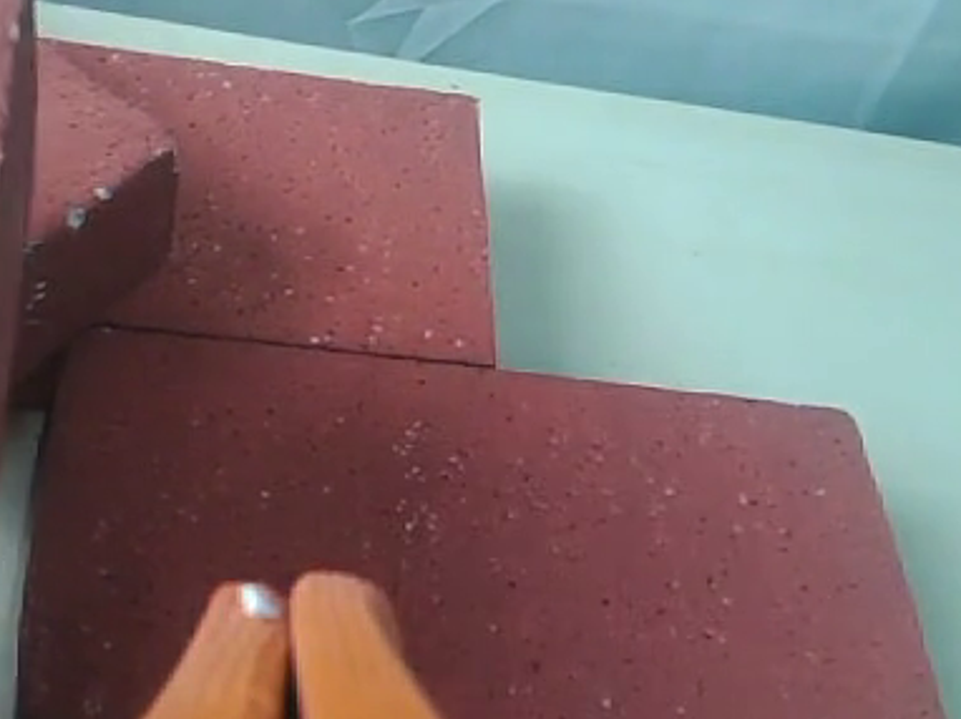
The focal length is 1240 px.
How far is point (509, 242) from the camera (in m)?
0.475
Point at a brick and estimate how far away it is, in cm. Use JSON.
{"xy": [660, 617], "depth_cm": 32.9}
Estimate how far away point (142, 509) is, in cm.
32.5
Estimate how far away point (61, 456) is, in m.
0.332
